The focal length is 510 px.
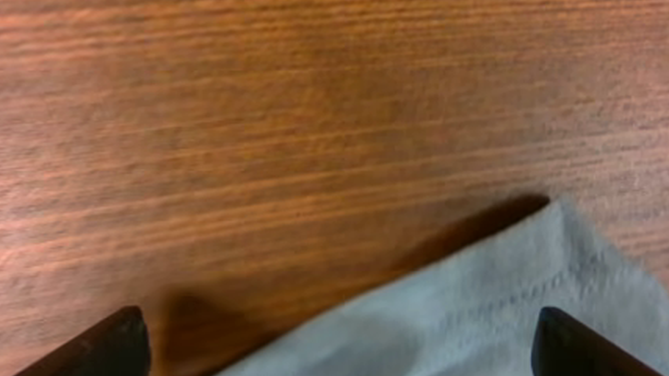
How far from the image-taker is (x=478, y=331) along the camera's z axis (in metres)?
0.126

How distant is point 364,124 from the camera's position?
11.9 cm

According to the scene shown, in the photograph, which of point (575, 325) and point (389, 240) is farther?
point (389, 240)

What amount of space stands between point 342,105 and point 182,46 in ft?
0.124

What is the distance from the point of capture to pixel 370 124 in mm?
119

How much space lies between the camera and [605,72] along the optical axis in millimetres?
130

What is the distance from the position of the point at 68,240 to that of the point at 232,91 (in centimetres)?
4.6

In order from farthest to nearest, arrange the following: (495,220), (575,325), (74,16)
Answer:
(495,220) → (74,16) → (575,325)

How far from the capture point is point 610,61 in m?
0.131

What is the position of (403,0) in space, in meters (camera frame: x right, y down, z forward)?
(0.017, -0.045, 0.119)

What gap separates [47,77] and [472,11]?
98mm

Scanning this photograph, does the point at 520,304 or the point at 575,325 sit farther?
the point at 520,304

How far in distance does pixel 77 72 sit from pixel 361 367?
0.296 feet

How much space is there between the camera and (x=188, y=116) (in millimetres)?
111

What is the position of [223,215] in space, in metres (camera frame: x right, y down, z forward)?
(-0.024, 0.006, 0.113)

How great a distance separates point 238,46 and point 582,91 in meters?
0.088

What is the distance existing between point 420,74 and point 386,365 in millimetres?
69

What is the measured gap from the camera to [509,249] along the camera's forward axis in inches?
4.99

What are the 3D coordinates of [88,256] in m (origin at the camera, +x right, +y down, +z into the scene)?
(-0.051, 0.014, 0.108)

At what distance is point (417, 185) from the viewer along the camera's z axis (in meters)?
0.122

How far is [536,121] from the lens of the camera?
12.7 cm

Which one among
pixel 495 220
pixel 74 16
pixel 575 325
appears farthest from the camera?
pixel 495 220
